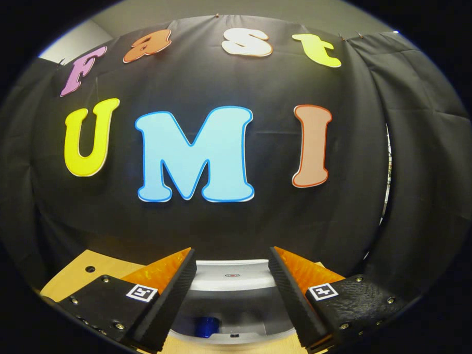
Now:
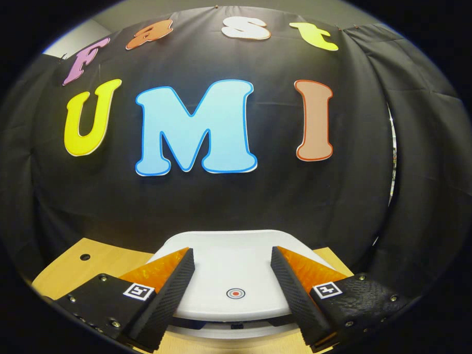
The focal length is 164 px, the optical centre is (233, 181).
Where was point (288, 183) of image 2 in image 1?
[283, 208]
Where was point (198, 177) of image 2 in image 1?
[198, 205]
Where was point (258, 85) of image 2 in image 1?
[257, 112]
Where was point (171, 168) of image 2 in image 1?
[172, 195]
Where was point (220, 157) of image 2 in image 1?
[219, 187]
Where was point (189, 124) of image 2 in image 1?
[189, 153]
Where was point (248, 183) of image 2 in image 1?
[246, 209]
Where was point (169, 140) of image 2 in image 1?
[170, 169]
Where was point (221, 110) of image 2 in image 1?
[220, 140]
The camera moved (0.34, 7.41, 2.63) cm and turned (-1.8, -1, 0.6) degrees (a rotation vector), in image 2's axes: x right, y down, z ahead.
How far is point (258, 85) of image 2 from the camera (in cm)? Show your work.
Same point in image 1: (257, 112)
Lens distortion: too large to triangulate
Depth: about 39.0 cm
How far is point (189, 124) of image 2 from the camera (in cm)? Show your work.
Same point in image 1: (189, 153)
Lens distortion: too large to triangulate
Depth: about 39.7 cm
